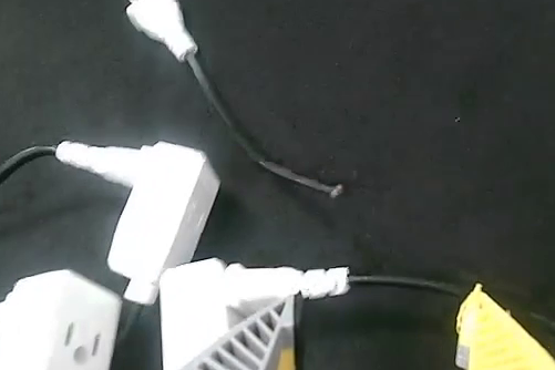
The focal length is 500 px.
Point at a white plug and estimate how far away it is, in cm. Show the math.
Pixel: (154, 13)
Edges: (139, 30), (181, 10)
Size in the image = √((181 − 139)² + (30 − 10)²) = 47 px
True size ≈ 2.3 cm
Distance = focal length × true size ÷ size in the image = 500 × 2.3 ÷ 47 = 24.5 cm
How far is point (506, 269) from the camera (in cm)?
18.2
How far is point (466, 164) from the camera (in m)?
0.202
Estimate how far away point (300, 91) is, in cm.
22.6
